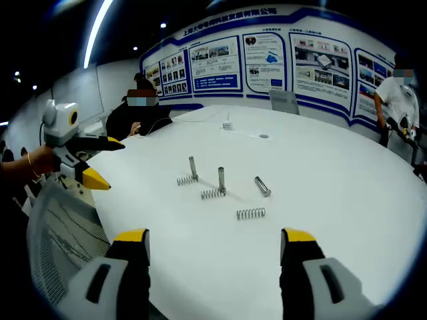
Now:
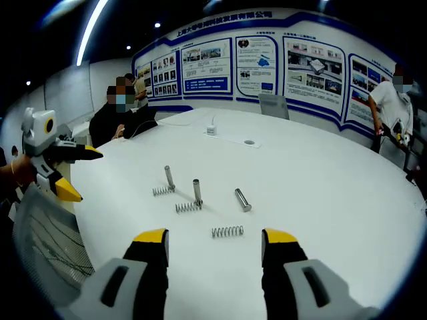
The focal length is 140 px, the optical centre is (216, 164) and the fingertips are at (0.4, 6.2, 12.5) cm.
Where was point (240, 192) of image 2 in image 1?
[260, 180]
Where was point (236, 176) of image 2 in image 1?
[255, 166]
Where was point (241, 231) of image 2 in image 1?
[263, 212]
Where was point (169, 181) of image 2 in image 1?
[193, 170]
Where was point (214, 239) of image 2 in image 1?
[238, 220]
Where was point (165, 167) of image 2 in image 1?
[189, 158]
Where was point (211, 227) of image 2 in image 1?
[236, 209]
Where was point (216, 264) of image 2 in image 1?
[241, 243]
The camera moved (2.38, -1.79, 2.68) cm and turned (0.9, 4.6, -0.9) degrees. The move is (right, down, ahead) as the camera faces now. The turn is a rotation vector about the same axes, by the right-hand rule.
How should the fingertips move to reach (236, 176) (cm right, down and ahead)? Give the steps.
Match in image 1: (255, 166)
Lens distortion: small
Corrected for the turn = (255, 166) rotated by (-0.9, -4.6, 0.9) degrees = (243, 169)
Disparity in x = 243 - 236 = 7 px, too small to triangulate
Depth: about 35.5 cm
Right of the camera = (x - centre x) * depth / focal length = (236 - 216) * 35.5 / 140 = 5.1 cm
Down from the camera = (y - centre y) * depth / focal length = (176 - 164) * 35.5 / 140 = 3.0 cm
From the fingertips = (right, down, depth) - fingertips = (5.1, 3.0, 35.5) - (0.4, 6.2, 12.5) = (4.7, -3.2, 23.0) cm
Would the fingertips close on that exact spot? no
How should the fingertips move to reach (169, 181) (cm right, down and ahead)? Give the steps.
Match in image 1: (193, 170)
Lens distortion: too large to triangulate
Depth: about 30.4 cm
Right of the camera: about -10.5 cm
Down from the camera: about 3.7 cm
From the fingertips = (right, down, depth) - fingertips = (-10.5, 3.7, 30.4) - (0.4, 6.2, 12.5) = (-10.9, -2.5, 17.9) cm
Would the fingertips close on that exact spot? no
